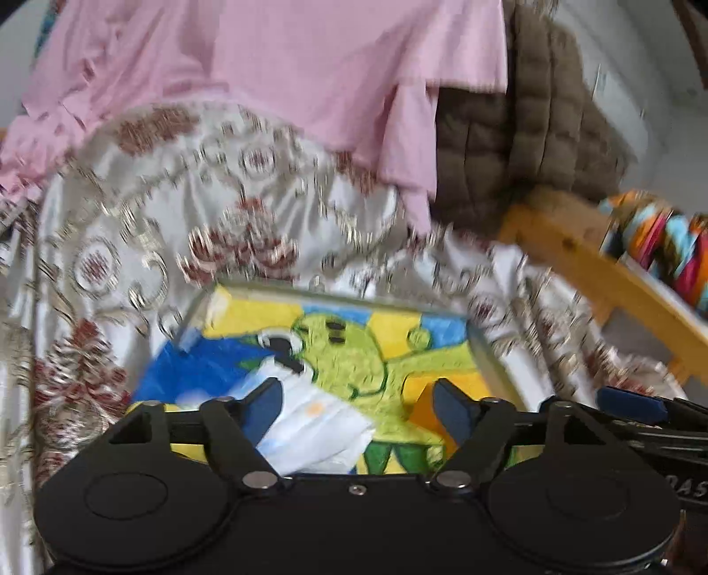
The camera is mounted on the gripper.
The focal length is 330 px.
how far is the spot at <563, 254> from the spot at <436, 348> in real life ~343 mm
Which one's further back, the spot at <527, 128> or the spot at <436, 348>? the spot at <527, 128>
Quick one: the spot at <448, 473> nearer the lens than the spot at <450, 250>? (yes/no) yes
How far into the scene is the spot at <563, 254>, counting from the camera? ~531 mm
